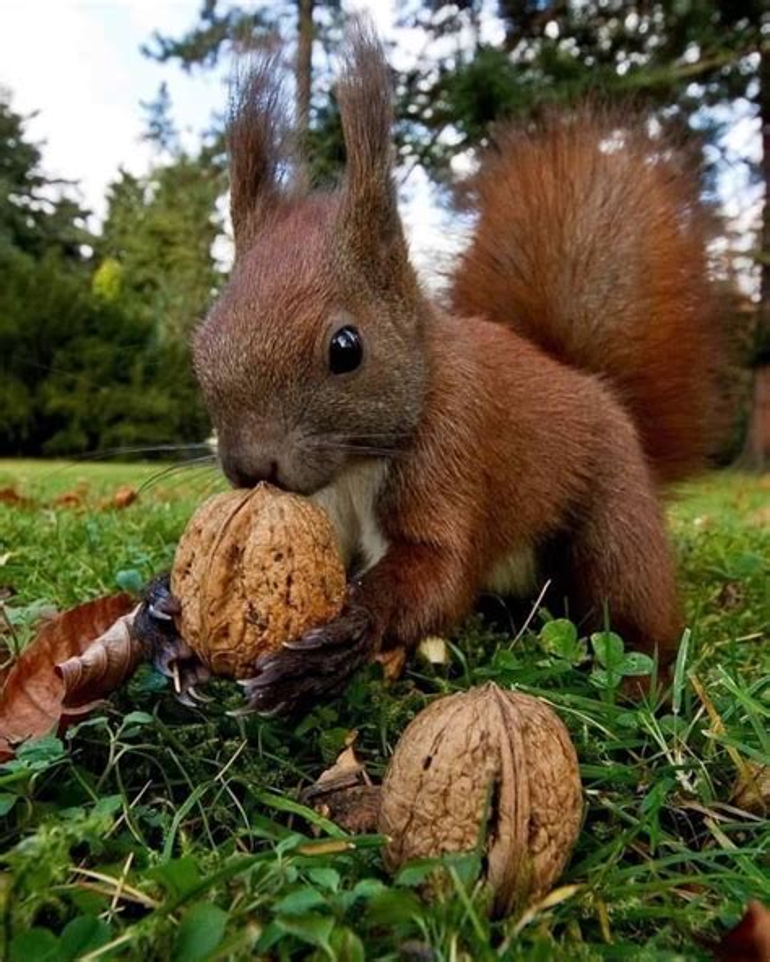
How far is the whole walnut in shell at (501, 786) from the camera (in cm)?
15.3
